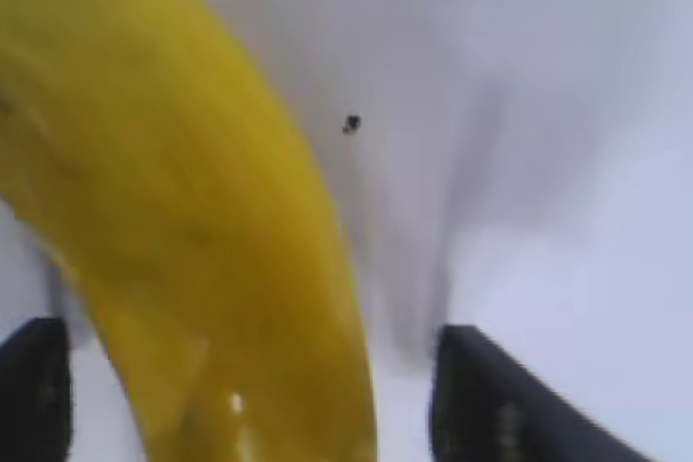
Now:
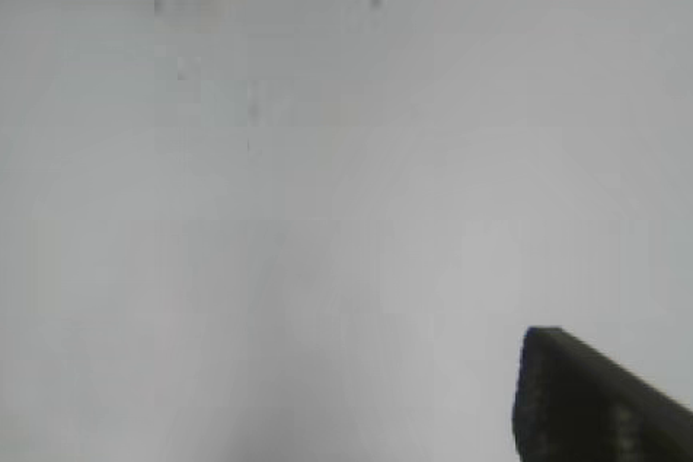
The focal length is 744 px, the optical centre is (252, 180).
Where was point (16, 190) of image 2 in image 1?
out of view
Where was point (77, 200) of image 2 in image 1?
out of view
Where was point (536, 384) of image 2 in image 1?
on the gripper
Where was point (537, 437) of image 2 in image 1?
on the gripper
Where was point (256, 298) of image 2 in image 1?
out of view
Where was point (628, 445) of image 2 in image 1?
on the gripper
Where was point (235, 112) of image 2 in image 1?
out of view
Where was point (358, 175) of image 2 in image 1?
out of view
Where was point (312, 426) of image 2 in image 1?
out of view
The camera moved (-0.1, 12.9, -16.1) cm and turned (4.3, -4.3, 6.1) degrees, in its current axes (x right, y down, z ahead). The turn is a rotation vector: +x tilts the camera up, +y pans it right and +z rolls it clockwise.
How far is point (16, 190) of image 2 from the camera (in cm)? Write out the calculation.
Match in image 1: out of view, so can't triangulate
Depth ≈ 31.4 cm
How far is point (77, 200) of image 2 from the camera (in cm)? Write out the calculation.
Match in image 1: out of view, so can't triangulate
Depth ≈ 31.4 cm
